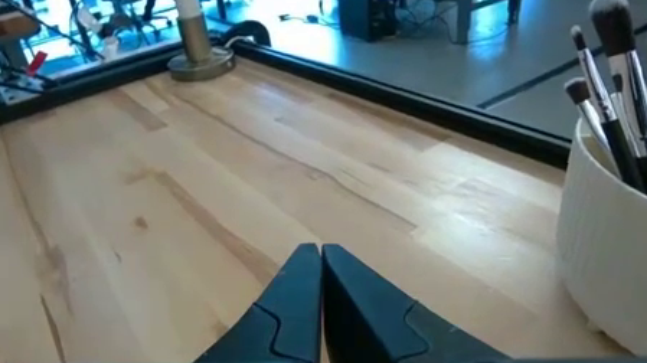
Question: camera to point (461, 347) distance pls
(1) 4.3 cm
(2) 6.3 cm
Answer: 2

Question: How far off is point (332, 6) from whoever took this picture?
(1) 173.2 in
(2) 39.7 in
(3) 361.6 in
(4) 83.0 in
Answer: 1

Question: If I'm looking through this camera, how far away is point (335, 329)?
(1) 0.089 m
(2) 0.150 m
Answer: 1

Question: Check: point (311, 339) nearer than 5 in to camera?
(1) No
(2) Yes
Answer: 2

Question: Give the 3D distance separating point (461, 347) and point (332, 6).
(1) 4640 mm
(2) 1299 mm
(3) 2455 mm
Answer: 1

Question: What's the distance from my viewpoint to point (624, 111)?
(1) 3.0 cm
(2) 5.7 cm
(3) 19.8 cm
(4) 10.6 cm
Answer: 3

